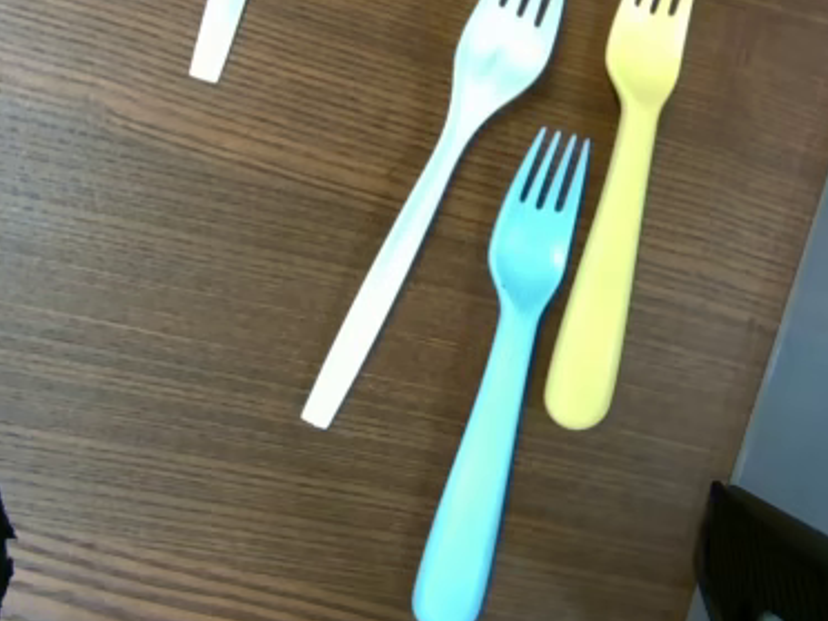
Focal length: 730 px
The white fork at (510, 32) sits 220 millimetres from the camera.
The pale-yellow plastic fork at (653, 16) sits 233 millimetres from the camera.
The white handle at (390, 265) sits 226 millimetres from the camera.
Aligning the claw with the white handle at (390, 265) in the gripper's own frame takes 12 millimetres right and 28 millimetres down.
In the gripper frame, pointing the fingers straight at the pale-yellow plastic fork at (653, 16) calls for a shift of 97 millimetres right and 42 millimetres up.
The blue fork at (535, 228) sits 228 millimetres from the camera.
